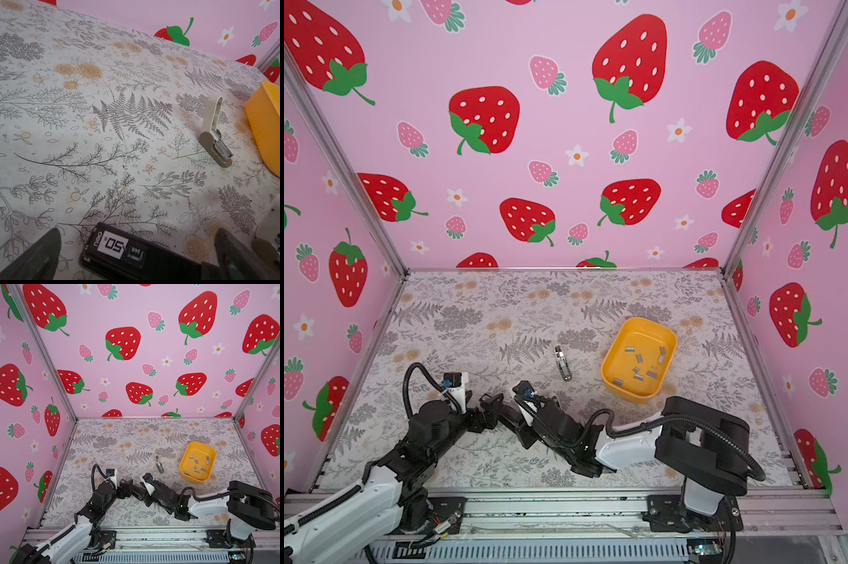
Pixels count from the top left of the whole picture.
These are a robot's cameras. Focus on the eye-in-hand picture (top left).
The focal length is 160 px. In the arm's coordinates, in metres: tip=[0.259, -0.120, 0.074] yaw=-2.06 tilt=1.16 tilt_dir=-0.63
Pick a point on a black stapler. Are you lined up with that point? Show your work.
Black stapler: at (115, 247)
Where the gripper would land, going straight down: (121, 248)
Offset right in the picture ~ -0.004 m
Offset up in the picture ~ 0.000 m
Picture right, in the arm's axes = (cos(yaw), sin(yaw)) = (cos(-2.06), sin(-2.06)) = (-0.470, -0.883)
Picture up, in the arm's axes = (-sin(yaw), cos(yaw)) = (0.883, -0.470)
Move = offset right * picture right + offset up * picture up = -0.004 * (-0.470, -0.883) + 0.000 * (0.883, -0.470) = (0.002, 0.004) m
Goal = tip + move = (0.259, -0.120) + (0.002, 0.004) = (0.261, -0.116) m
Length of the move = sqrt(0.002**2 + 0.004**2) = 0.004 m
Lined up (within 0.02 m)? 0.004 < 0.02, so yes
